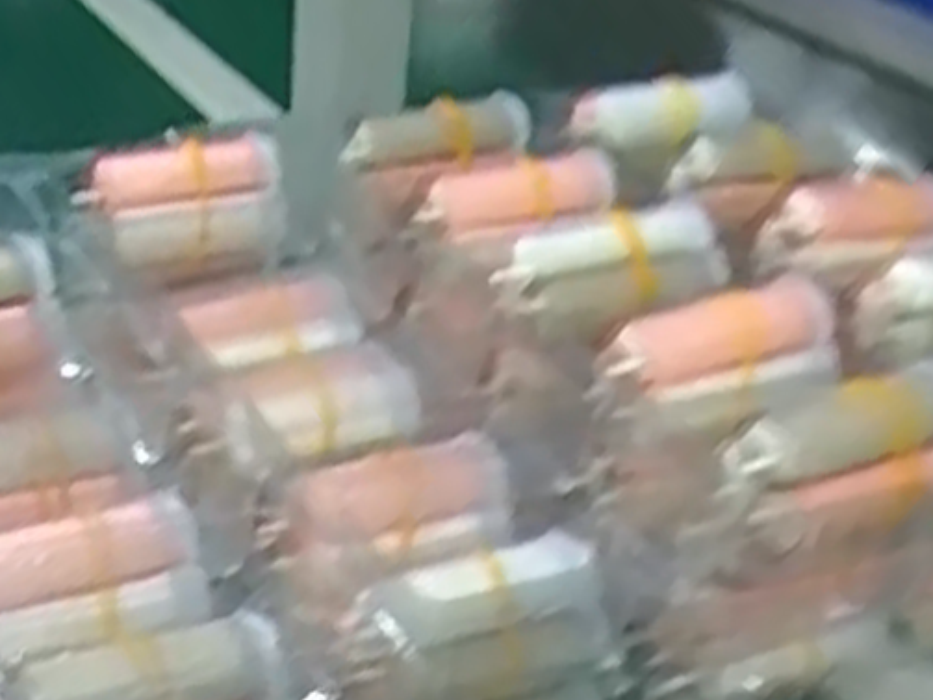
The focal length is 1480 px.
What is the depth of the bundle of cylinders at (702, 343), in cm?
41.1
